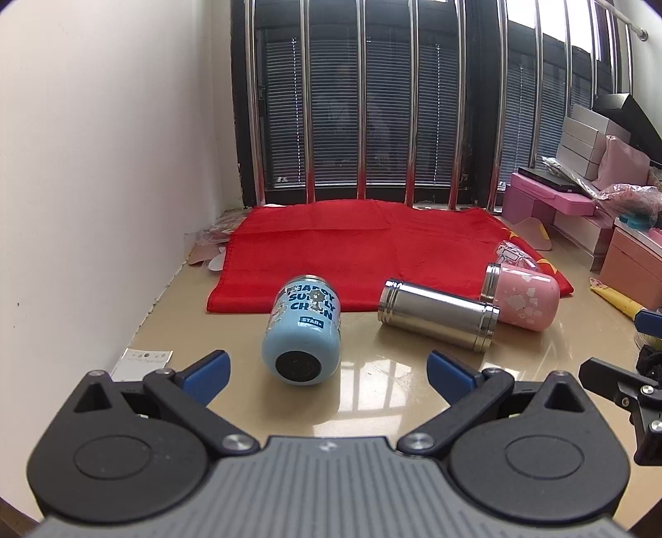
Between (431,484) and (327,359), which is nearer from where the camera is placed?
(431,484)

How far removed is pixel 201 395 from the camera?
0.354 feet

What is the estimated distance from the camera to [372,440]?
0.060m

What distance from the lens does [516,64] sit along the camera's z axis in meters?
0.672

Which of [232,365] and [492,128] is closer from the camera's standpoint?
[232,365]

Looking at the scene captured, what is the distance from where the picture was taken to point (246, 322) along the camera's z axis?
0.433 meters

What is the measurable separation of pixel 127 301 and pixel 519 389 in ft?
1.572

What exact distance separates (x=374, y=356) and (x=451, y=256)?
0.290 m

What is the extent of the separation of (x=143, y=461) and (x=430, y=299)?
1.192 ft

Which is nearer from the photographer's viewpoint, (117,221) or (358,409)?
(358,409)

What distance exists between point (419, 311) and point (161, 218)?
46.8 cm

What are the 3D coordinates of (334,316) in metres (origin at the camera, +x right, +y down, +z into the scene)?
(0.005, 0.043, 0.338)

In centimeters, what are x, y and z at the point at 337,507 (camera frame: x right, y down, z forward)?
(0.1, 3.9, 4.2)

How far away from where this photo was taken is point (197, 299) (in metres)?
0.484

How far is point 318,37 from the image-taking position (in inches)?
25.35

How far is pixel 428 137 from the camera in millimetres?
816

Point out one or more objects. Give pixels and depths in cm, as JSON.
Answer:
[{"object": "red cloth", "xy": [372, 257], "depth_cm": 54.3}, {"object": "pink cup", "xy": [524, 296], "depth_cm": 35.3}, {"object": "steel cup", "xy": [439, 315], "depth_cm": 35.9}, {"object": "blue printed cup", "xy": [304, 333], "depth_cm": 29.3}]

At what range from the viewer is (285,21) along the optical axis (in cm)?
61.3
